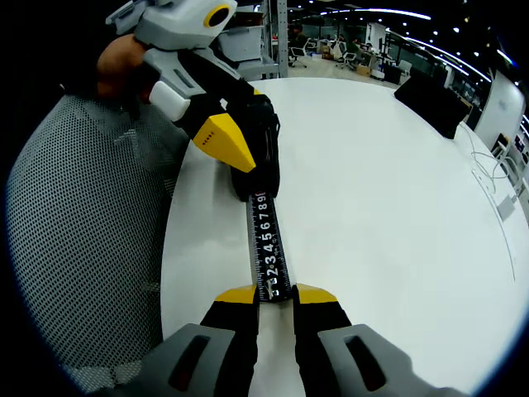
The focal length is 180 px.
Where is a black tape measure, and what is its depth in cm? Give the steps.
Pixel: (269, 254)
Endpoints: (253, 249), (281, 245)
Span in pixels = √((281 - 253)² + (249 - 245)²) = 28 px
Actual span ≈ 2.2 cm
Distance from the camera = focal length · actual span / span in pixels = 180 · 2.2 / 28 = 14.1 cm
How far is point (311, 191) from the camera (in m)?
0.18
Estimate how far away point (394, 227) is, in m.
0.15
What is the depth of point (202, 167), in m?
0.21
